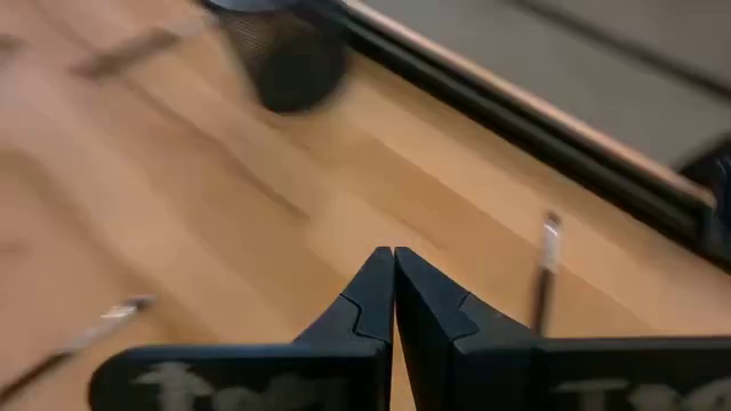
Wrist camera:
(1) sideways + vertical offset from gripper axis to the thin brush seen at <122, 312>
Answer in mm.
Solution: You'd move 161 mm left and 90 mm down.
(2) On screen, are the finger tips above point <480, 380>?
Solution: Yes.
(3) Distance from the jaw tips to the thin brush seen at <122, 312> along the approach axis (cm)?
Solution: 9.5 cm along the approach axis.
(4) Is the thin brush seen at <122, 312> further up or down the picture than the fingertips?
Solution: The thin brush seen at <122, 312> is further down in the picture.
